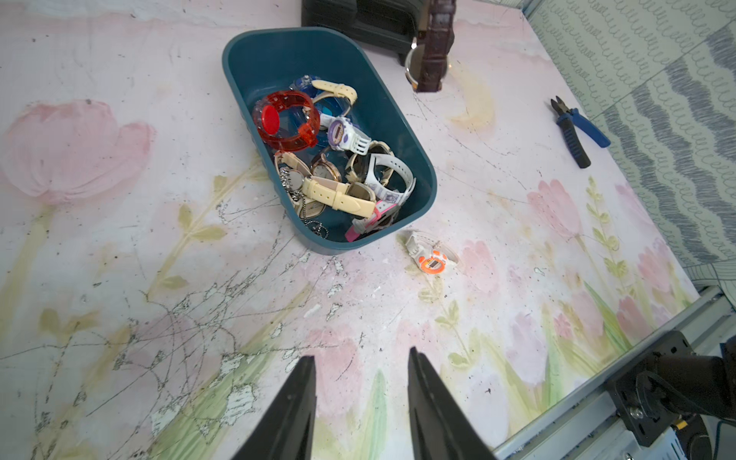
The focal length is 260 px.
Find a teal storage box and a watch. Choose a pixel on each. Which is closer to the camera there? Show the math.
Teal storage box: at (266, 58), depth ≈ 29.5 cm
Watch: at (335, 194), depth ≈ 23.9 cm
Depths: 23.9 < 29.5
Answer: watch
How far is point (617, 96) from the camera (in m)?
0.579
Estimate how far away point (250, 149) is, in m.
0.295
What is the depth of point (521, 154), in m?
0.451
